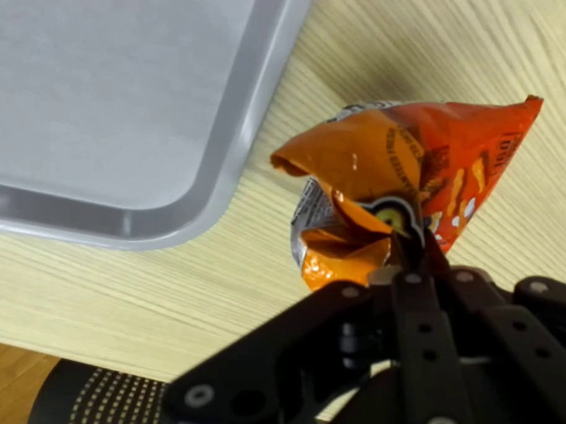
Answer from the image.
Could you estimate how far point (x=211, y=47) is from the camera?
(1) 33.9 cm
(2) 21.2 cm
(2)

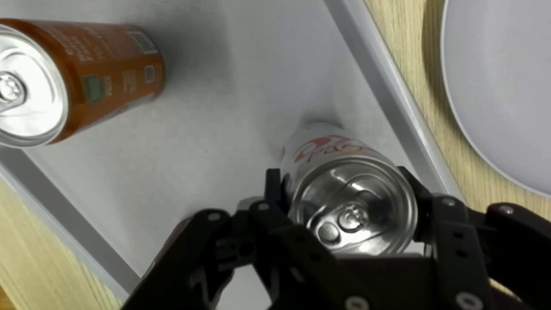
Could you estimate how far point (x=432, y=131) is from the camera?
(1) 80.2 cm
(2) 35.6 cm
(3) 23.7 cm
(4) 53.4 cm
(3)

